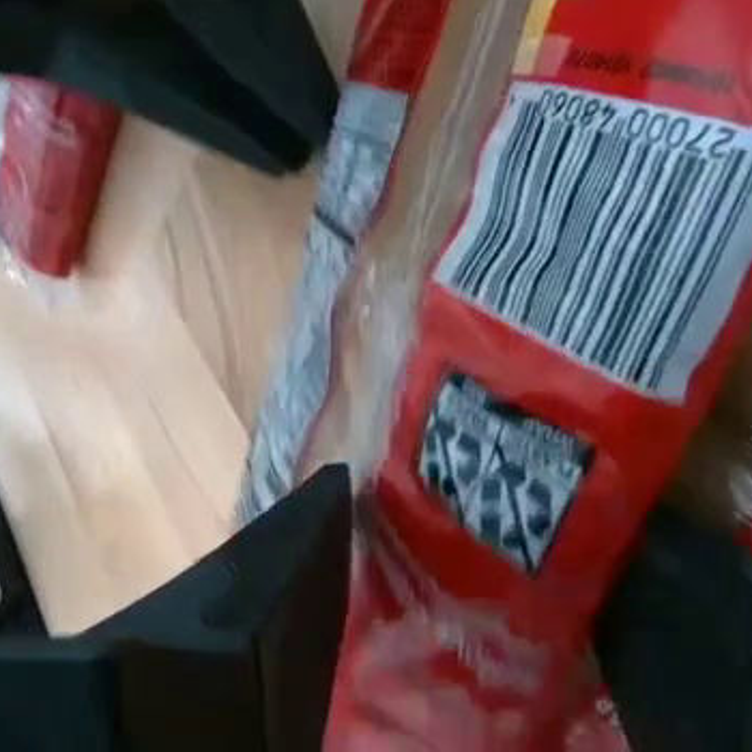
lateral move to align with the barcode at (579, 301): right by 1.1 centimetres
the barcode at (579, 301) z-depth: 8.2 centimetres
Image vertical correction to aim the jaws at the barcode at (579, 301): up
